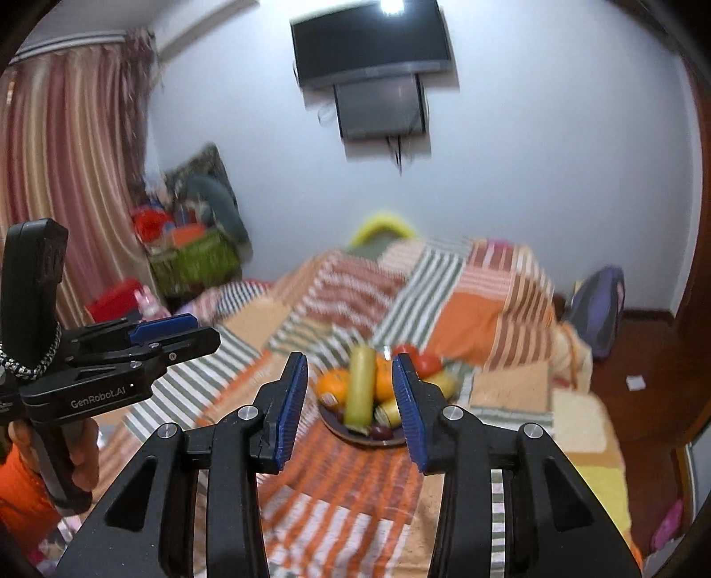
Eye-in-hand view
Determine whether the surface at (129, 295) is positioned at a distance of less than 47 cm from the camera. -> no
What's the distance from my viewpoint to the surface at (118, 305)? Answer in centimetres. -> Depth: 79.8 cm.
Compare the surface at (120, 351) with the surface at (546, 272): which one is closer to the camera? -> The surface at (120, 351) is the nearer one.
The surface at (238, 219) from the surface at (546, 272), distance? Answer in centimetres. -> 173.3 cm or so.
Is distance camera to the surface at (245, 162) smaller than 200 cm? -> yes
What's the camera's distance to the surface at (238, 219)? Answer in centimetres. -> It's about 148.3 cm away.
Distance of the surface at (341, 366) from the lens? Answer in centimetres. -> 43.9 cm, roughly.
Judging from the image, how far is the surface at (120, 351) from the surface at (129, 295)? Answer in centimetres. -> 103.1 cm or so.
